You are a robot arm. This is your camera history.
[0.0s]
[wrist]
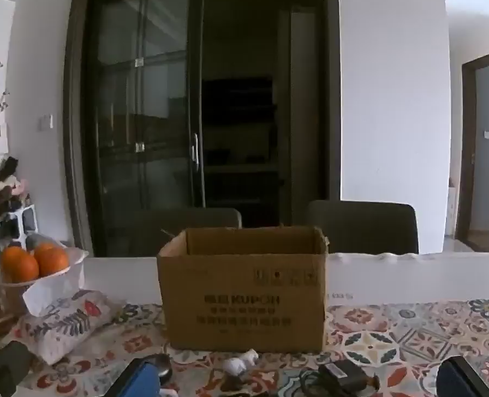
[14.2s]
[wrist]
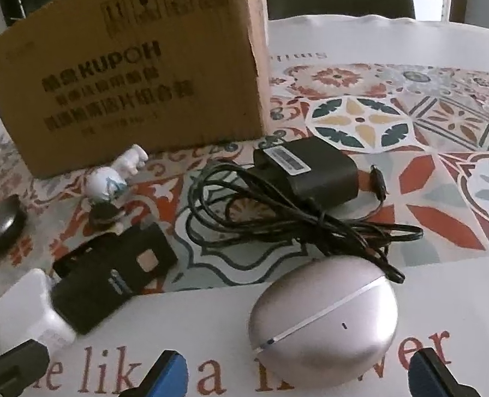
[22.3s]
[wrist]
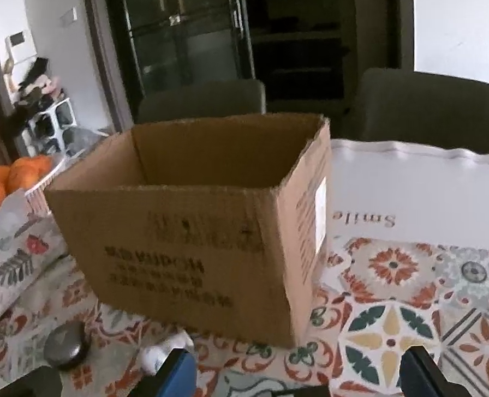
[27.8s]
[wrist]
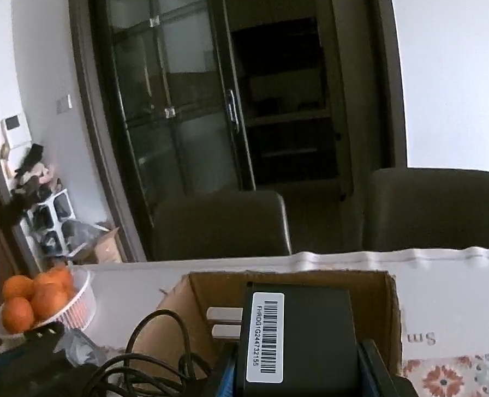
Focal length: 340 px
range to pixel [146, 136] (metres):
1.78
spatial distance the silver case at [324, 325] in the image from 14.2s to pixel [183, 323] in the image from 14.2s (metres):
0.07
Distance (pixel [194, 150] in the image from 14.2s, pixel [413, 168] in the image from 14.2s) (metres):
0.16
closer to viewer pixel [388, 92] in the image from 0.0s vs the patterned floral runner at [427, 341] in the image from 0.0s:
patterned floral runner at [427, 341] in the image from 0.0s
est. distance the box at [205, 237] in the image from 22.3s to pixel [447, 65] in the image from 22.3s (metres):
1.35
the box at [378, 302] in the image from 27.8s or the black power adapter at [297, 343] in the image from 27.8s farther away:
box
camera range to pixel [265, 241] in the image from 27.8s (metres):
0.74
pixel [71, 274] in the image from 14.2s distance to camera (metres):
0.16
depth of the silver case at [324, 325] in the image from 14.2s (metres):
0.11
